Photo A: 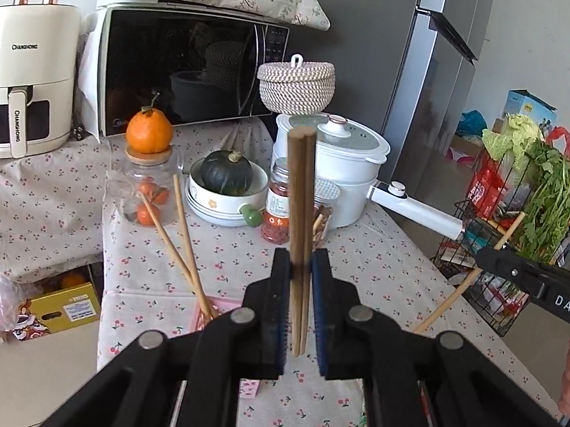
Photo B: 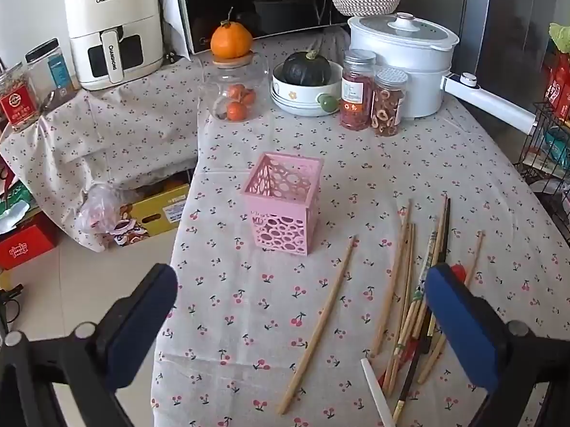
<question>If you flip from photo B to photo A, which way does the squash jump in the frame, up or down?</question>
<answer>Down</answer>
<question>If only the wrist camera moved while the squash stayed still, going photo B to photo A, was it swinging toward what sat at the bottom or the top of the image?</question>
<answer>The top</answer>
